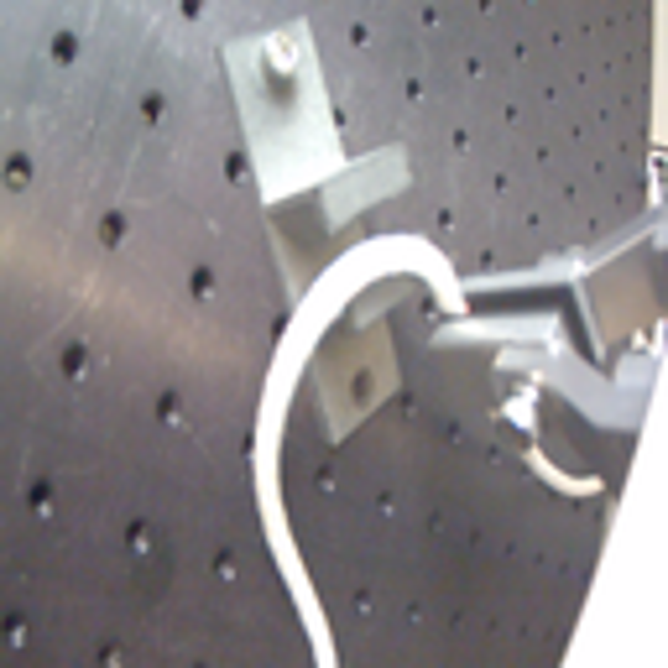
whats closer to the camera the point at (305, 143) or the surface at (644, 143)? point at (305, 143)
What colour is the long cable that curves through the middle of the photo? The cable is white.
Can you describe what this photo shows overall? A metal bracket is attached to a dark board covered in rows of small holes. A cable curves in front of it, and grey mechanical parts come in from the right side. The picture is somewhat blurry, with a bright white area in the lower right corner.
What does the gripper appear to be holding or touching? It seems to be at the end of the white cable.
